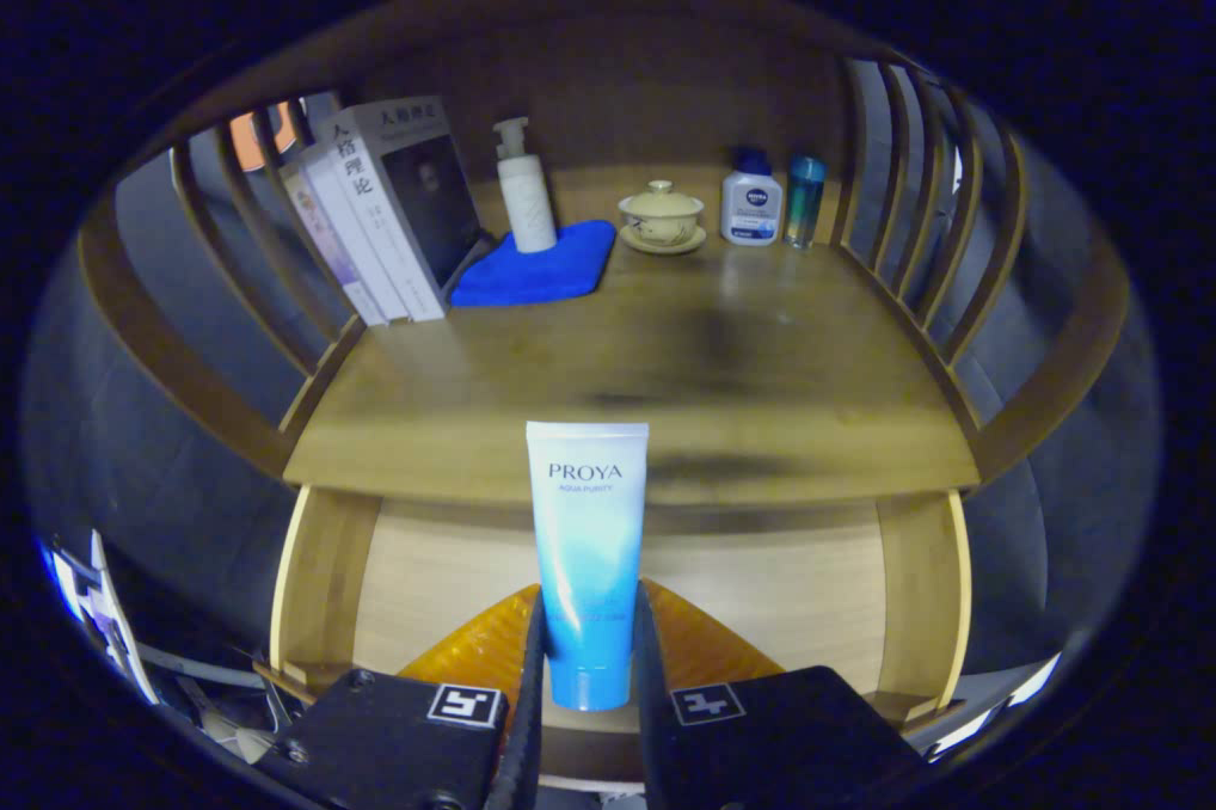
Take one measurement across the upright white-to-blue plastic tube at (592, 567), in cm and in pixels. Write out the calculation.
Actual span: about 3.3 cm
Endpoints: (539, 566), (640, 568)
Apparent span = sqrt((640 - 539)^2 + (568 - 566)^2) = 101 px
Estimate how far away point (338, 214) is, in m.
0.205
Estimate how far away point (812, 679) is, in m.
0.057
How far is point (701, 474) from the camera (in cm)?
20.4
